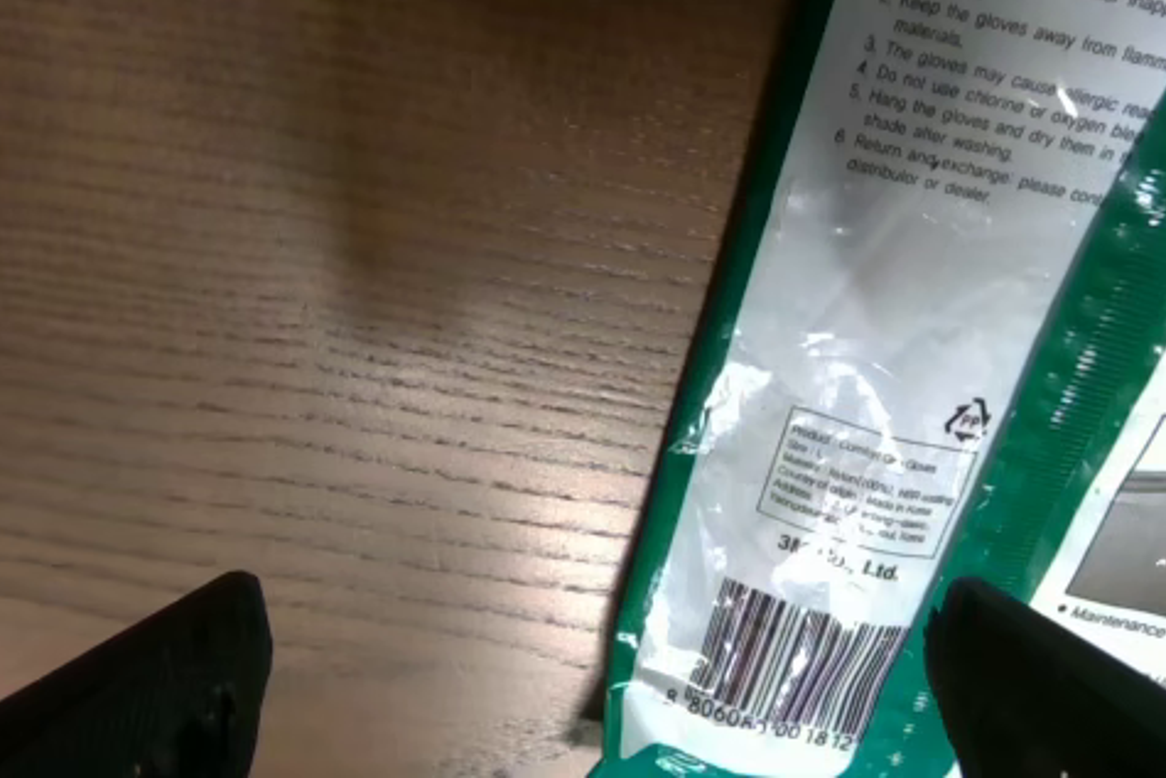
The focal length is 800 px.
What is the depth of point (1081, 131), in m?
0.12
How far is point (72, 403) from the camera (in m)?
0.14
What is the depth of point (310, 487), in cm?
15.0
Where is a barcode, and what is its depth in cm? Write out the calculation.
Position in the image: (794, 668)
Edge pixels: (706, 639), (879, 687)
Apparent size = √((879 − 706)² + (687 − 639)²) = 180 px
True size ≈ 3.4 cm
Distance = focal length × true size / apparent size = 800 × 3.4 / 180 = 15.1 cm
